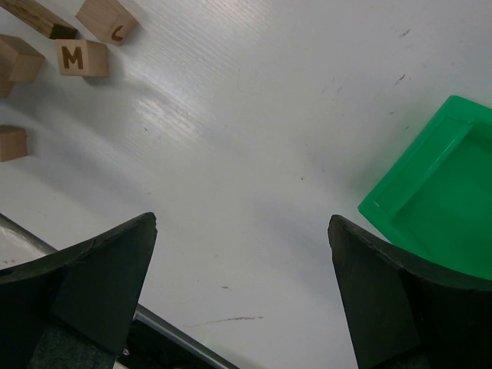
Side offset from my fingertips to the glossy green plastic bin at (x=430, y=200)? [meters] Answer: 0.176 meters right.
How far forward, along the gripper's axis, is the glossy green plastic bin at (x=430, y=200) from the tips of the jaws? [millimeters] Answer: 92 millimeters.
